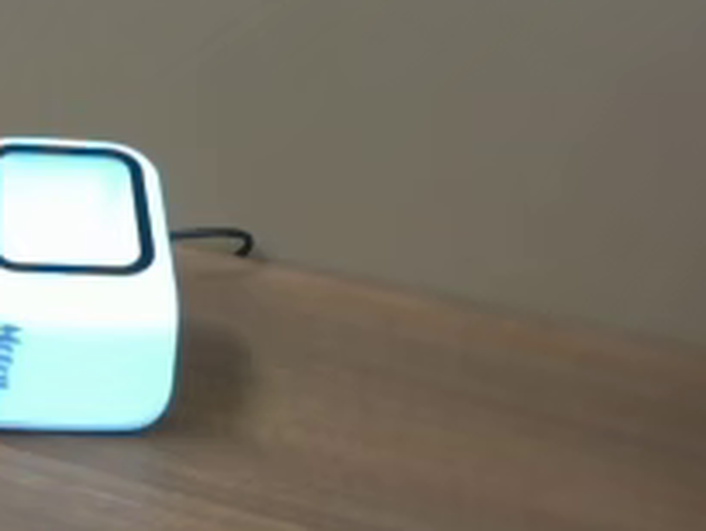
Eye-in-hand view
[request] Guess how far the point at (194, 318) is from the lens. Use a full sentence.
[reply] From where the picture was taken, the point at (194, 318) is about 57.0 centimeters away.
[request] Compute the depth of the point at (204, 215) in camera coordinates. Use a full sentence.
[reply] The z-distance from the camera to the point at (204, 215) is 64.6 centimeters.
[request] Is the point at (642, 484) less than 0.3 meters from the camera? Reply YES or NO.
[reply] NO
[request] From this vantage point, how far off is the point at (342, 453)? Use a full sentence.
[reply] From the viewpoint of this photo, the point at (342, 453) is 48.6 centimeters away.
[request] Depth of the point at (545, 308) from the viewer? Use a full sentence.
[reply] Measured from the camera, the point at (545, 308) is 64.7 centimeters away.
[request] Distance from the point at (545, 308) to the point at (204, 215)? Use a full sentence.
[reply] The point at (545, 308) lies at a distance from the point at (204, 215) of about 19.6 centimeters.
